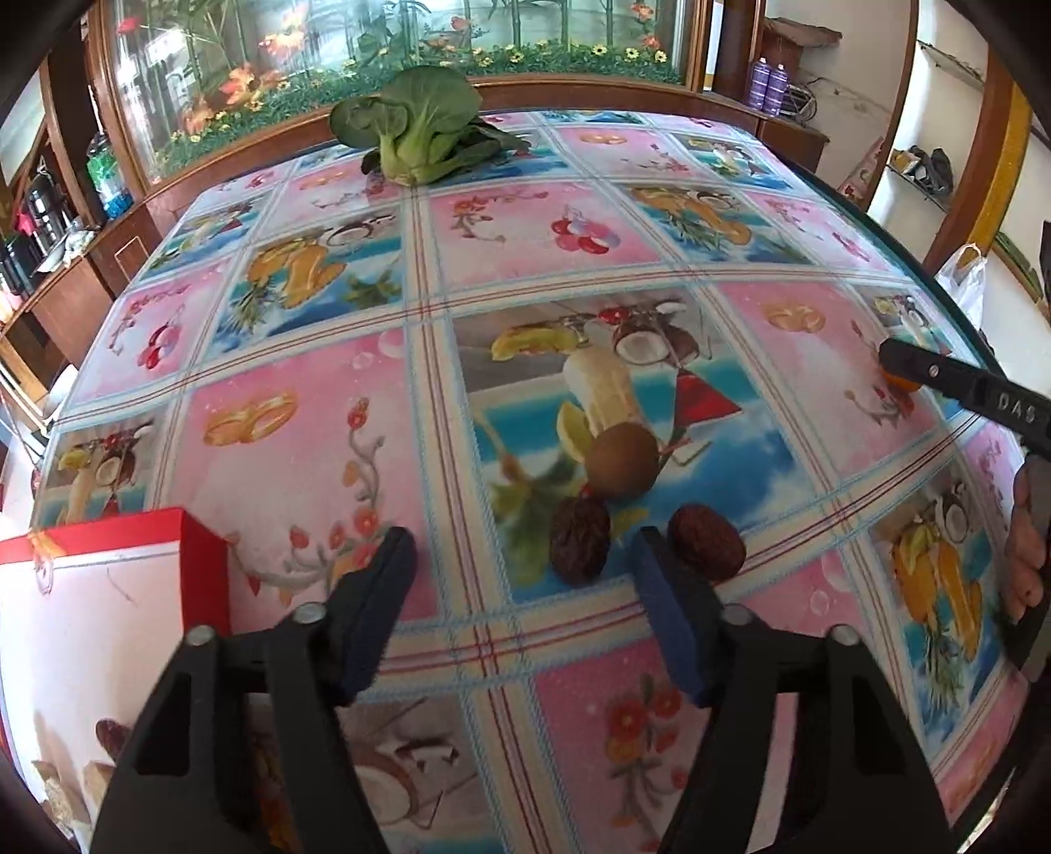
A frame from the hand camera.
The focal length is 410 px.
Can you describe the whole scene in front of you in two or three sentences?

I'm looking across a table with a patterned cloth of pink floral and blue beach-themed squares. Wrinkled dark red dates lie near my gripper, a leafy green vegetable sits at the far end, and a red-edged box is at the lower left. Behind the table is a glass panel with flowers and greenery, and a hand holding a black device shows at the right.

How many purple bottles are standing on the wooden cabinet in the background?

Two purple bottles

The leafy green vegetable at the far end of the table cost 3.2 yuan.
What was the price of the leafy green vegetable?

3.2 yuan

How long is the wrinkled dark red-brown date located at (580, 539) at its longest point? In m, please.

About 0.028m

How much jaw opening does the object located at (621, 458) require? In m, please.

About 0.024m

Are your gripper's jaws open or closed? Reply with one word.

Open

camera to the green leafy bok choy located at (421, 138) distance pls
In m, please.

About 0.239m

